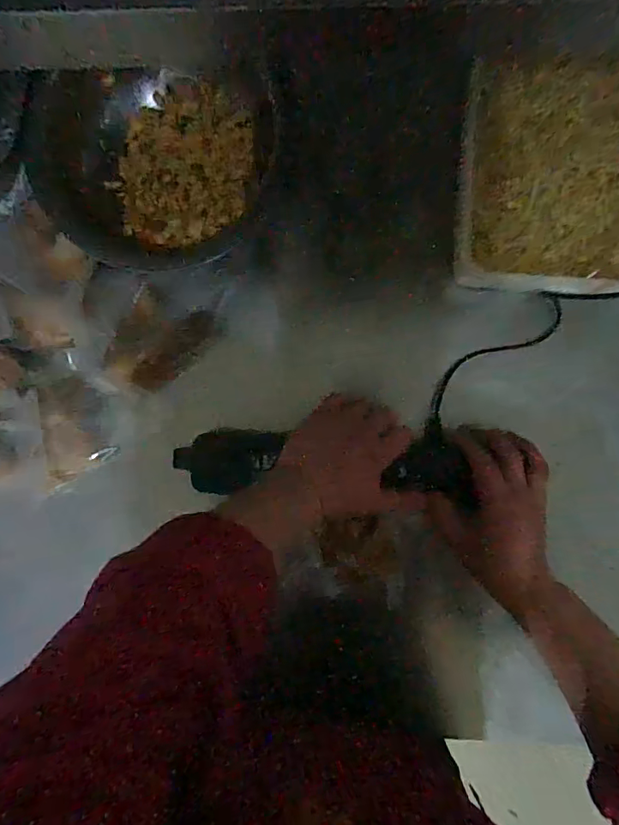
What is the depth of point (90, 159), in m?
0.46
